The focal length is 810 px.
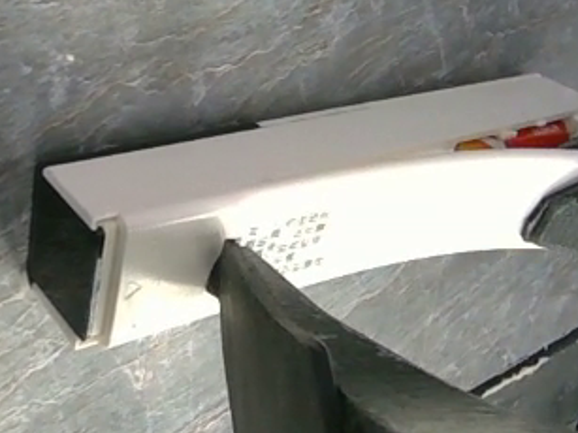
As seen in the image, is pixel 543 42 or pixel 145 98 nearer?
pixel 145 98

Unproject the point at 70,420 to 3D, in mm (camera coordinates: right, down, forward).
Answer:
(-52, 49, 190)

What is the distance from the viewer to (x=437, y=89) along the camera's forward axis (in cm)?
21.7

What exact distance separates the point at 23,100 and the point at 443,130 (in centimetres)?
9.7

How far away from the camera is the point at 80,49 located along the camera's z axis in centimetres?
13.6

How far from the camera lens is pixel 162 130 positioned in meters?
0.160

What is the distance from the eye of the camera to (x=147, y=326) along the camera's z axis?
0.151 m

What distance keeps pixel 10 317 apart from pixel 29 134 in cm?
4.2

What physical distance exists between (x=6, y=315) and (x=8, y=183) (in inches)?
1.24

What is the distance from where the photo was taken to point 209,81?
0.162 meters

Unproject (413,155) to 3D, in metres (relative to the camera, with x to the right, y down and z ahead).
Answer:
(0.025, -0.013, 0.179)

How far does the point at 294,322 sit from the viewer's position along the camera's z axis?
10.7cm

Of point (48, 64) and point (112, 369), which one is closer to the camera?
point (48, 64)

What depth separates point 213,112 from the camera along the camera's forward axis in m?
0.167

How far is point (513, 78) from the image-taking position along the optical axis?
22.6 cm

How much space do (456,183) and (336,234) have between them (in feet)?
0.099

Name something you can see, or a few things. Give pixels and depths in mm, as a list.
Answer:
- thin white cover strip (366, 215): 172 mm

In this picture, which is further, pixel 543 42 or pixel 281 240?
pixel 543 42
